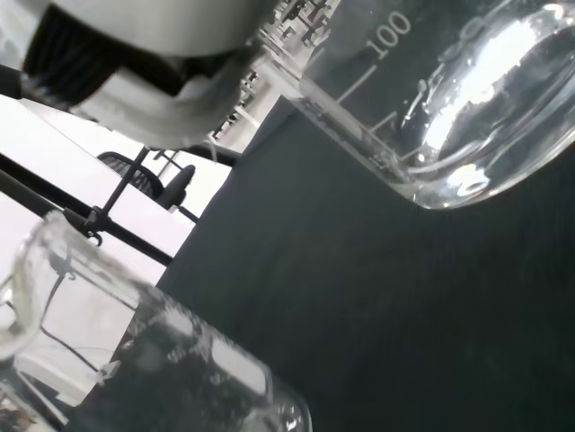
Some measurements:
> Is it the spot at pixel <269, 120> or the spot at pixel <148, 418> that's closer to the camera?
the spot at pixel <148, 418>
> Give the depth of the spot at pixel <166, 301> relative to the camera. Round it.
0.16 m
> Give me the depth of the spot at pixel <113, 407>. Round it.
0.14 m
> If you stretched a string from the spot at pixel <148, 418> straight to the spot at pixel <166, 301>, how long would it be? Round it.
0.03 m
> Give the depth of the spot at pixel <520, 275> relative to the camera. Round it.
0.14 m
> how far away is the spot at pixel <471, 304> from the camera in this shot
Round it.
0.15 m
